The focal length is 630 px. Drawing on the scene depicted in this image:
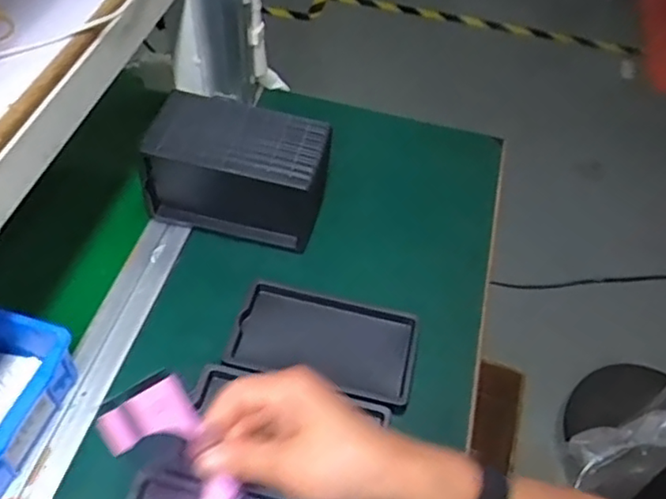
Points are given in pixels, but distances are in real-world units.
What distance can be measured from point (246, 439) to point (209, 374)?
151mm

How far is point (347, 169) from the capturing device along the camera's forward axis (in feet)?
3.185

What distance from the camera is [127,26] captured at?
48.5cm

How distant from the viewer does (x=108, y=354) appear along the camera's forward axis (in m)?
0.540

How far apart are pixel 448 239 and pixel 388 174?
154mm

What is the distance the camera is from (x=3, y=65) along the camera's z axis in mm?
406

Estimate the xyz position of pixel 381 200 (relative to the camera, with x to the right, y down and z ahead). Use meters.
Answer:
(0.078, -0.077, 0.993)

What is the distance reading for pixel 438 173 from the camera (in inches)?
34.34

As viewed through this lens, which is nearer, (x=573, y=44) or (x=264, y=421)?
(x=264, y=421)

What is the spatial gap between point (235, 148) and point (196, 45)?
14.3 cm

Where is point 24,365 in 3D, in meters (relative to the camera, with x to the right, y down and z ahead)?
(-0.255, 0.095, 0.516)

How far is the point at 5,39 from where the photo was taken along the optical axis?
1.380 feet

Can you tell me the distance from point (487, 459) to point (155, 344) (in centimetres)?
79.1

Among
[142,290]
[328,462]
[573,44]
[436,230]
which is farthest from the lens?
[573,44]

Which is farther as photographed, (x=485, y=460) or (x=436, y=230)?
(x=485, y=460)

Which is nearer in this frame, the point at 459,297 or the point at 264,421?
the point at 264,421

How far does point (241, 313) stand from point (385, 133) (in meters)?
0.385

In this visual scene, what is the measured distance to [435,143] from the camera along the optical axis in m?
0.815

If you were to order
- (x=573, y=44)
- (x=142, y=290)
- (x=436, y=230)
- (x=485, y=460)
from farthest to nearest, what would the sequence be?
(x=573, y=44) → (x=485, y=460) → (x=436, y=230) → (x=142, y=290)

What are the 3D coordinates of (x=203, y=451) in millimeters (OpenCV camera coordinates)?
(-78, 122, 378)

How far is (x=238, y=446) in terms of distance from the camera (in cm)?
36.9

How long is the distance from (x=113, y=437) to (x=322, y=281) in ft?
2.622

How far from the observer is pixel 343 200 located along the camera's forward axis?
3.399ft
